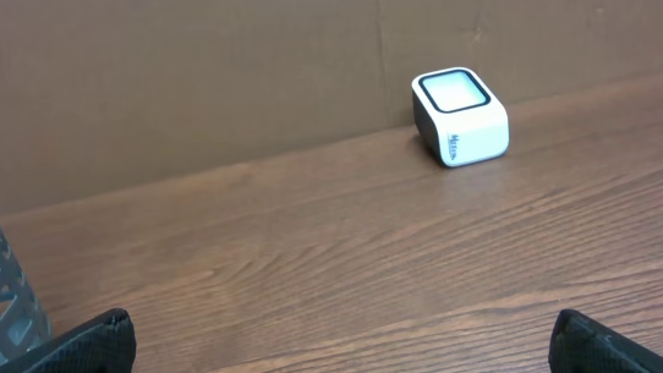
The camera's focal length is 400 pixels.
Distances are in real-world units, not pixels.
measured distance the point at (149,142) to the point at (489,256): 49.7 centimetres
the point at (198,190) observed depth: 55.7 centimetres
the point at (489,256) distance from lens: 34.6 centimetres
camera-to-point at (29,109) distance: 55.5 centimetres
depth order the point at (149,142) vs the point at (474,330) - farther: the point at (149,142)
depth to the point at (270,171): 56.8 centimetres
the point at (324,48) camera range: 56.5 centimetres
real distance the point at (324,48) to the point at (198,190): 26.7 centimetres
